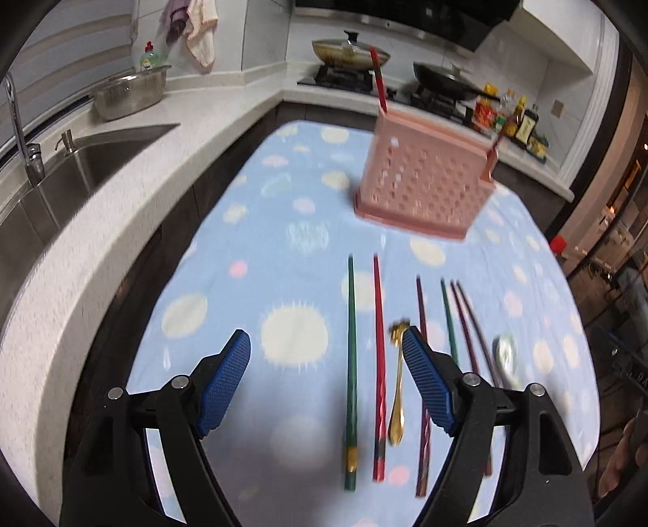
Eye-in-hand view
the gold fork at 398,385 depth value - 20 cm
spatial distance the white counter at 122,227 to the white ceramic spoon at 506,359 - 44 cm
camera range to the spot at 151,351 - 17 cm
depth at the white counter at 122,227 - 18 cm
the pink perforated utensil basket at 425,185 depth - 29 cm
